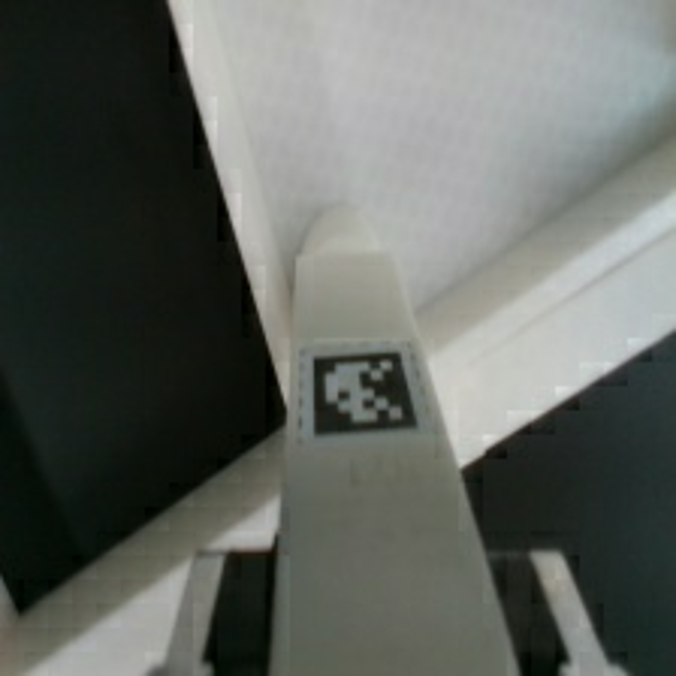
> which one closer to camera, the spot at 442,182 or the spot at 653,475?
the spot at 442,182
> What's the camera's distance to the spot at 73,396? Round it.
19cm
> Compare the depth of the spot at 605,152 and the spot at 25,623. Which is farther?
the spot at 25,623
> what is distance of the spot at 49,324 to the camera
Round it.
18cm
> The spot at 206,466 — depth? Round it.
20cm
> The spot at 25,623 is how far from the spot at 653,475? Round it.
28cm
